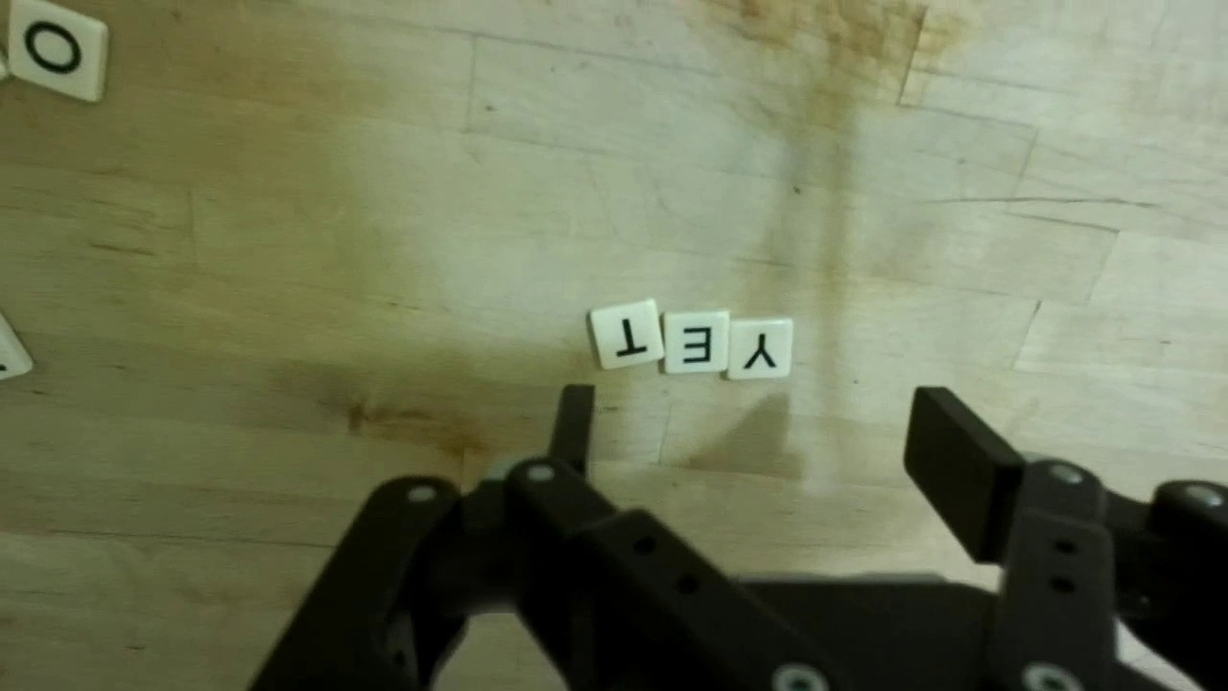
The width of the tile at (696, 329) is 0.02 m.
